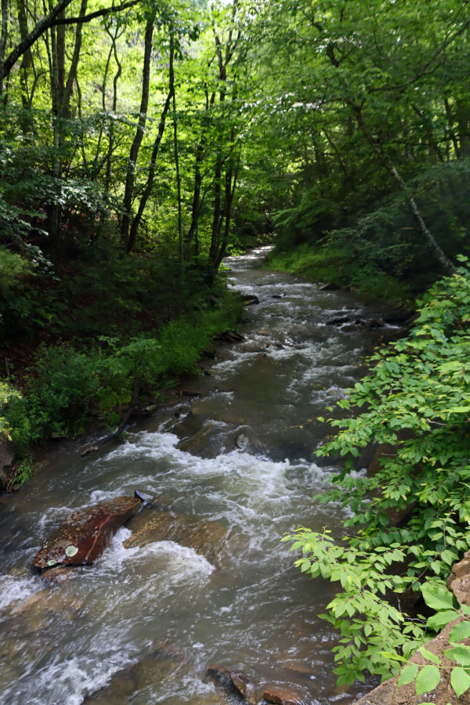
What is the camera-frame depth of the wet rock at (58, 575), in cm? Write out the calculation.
Edge pixels: (41, 578), (73, 569)
True span across the line of sight ≈ 38.5 cm
Span in the image = √((73 − 41)² + (578 − 569)²) = 33 px
Focal length ≈ 370 px
Distance = focal length × true span ÷ span in the image = 370 × 38.5 ÷ 33 = 431.7 cm
